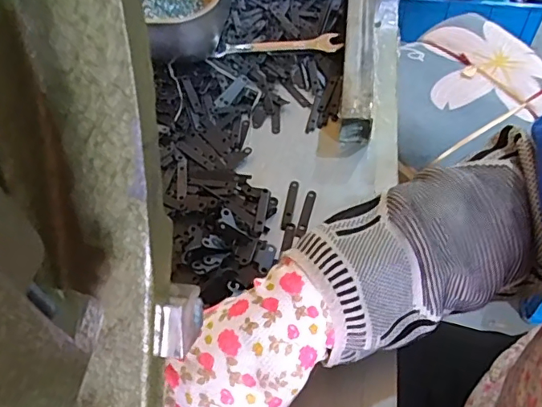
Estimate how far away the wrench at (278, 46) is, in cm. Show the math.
Opposite edges: (218, 47), (344, 43)
Real size across the line of sight ≈ 13.8 cm
Apparent size = √((344 - 218)² + (47 - 43)²) = 126 px
Focal length ≈ 500 px
Depth = focal length × real size / apparent size = 500 × 13.8 / 126 = 54.8 cm
